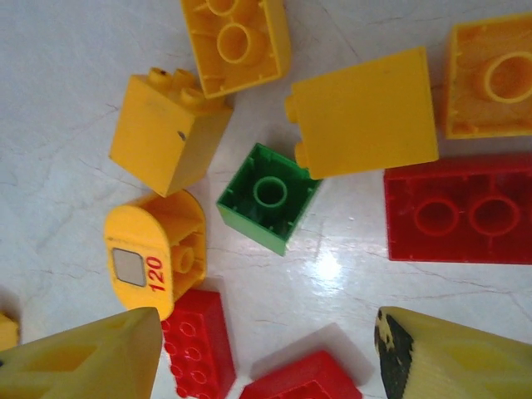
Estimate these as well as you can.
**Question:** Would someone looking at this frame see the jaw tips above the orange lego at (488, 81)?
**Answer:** no

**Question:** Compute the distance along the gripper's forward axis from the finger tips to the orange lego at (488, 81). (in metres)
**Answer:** approx. 0.029 m

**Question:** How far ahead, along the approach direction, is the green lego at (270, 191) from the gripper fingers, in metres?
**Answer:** approx. 0.055 m

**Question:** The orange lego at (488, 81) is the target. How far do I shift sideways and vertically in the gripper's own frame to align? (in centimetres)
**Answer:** right 6.2 cm, then up 6.2 cm

